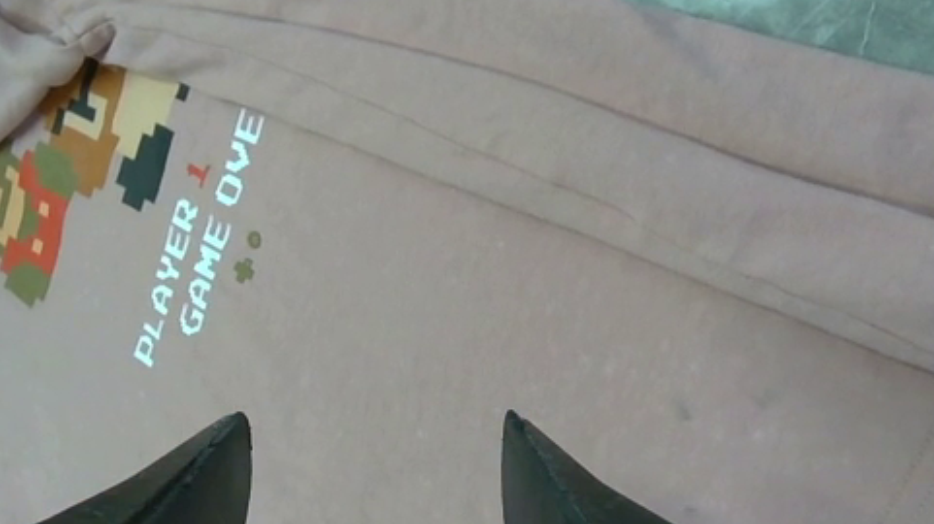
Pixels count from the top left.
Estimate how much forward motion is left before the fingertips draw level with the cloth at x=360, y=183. 0.155 metres.
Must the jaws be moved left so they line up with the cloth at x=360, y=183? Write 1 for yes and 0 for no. 1
